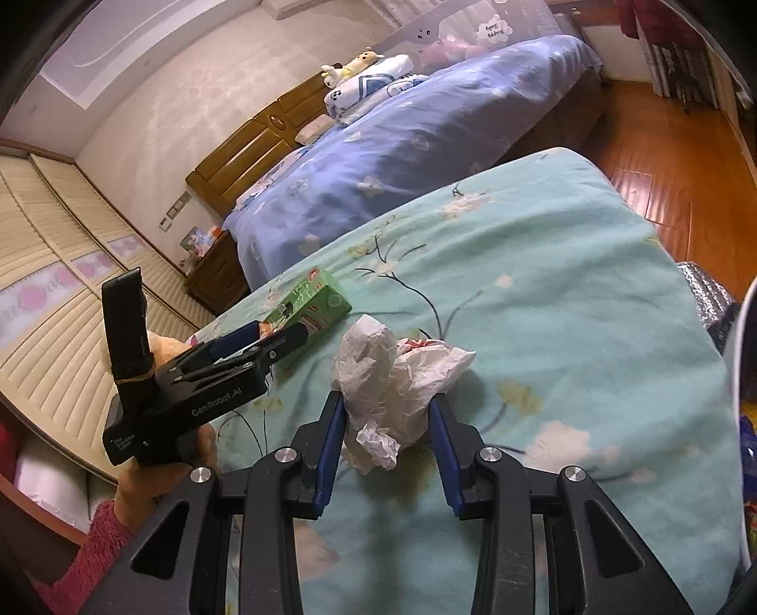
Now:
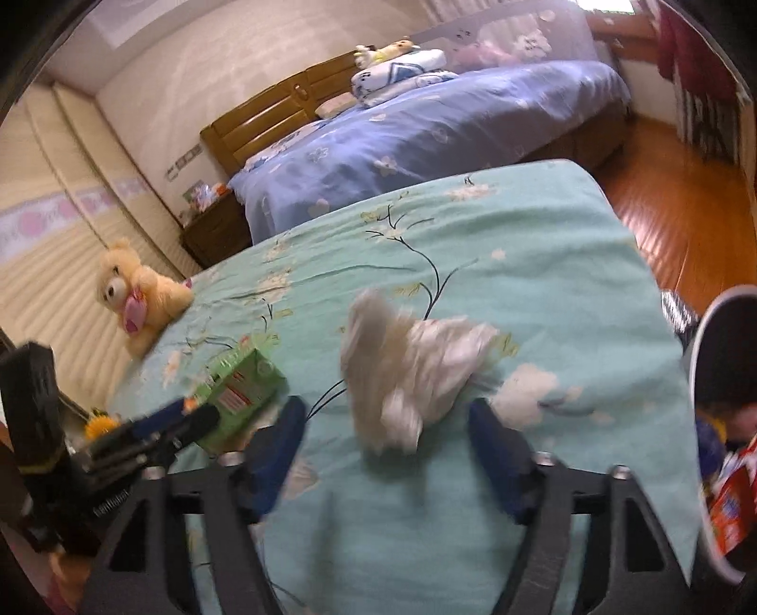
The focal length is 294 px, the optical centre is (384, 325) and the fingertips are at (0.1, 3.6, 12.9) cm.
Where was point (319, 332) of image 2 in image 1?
[322, 395]
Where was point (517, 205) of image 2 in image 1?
[517, 213]
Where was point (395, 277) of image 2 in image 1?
[392, 324]
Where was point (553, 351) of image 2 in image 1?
[583, 400]
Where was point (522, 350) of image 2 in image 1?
[545, 405]
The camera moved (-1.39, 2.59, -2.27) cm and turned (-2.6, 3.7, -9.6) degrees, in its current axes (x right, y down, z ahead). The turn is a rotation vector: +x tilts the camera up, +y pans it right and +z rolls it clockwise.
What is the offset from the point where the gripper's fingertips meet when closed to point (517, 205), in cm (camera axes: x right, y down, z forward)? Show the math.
In image 1: (517, 213)
Lens distortion: too large to triangulate
Depth ≈ 20.3 cm
Right of the camera ≈ 10.6 cm
Down from the camera ≈ -9.7 cm
From the fingertips = (right, down, depth) - fingertips = (10.6, -9.7, 20.3) - (0.1, 3.6, 12.9) = (10.5, -13.3, 7.4) cm
Between the fingers? no
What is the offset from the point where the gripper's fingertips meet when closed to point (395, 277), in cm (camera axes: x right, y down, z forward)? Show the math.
In image 1: (392, 324)
Lens distortion: small
With the camera's turn undone = (392, 324) rotated by (2.6, -3.7, 9.6) degrees = (374, 310)
Disparity in y = 310 - 277 = 33 px
Pixels from centre = 310 - 325 = -15 px
Depth = (focal length × move down - pixels from centre × move ahead) / disparity = (294 × 2.59 - (-15) × (-2.27)) / 33 = (761.46 - 34.05) / 33 = 727.41 / 33 = 22.0 cm
Right of the camera = (x - centre x) × depth / focal length = (395 - 384) × 22.0 / 294 = 0.8 cm
Down from the camera = (y - centre y) × depth / focal length = (277 - 325) × 22.0 / 294 = -3.6 cm
From the fingertips = (right, down, depth) - fingertips = (0.8, -3.6, 22.0) - (0.1, 3.6, 12.9) = (0.7, -7.2, 9.1) cm
Between the fingers? no
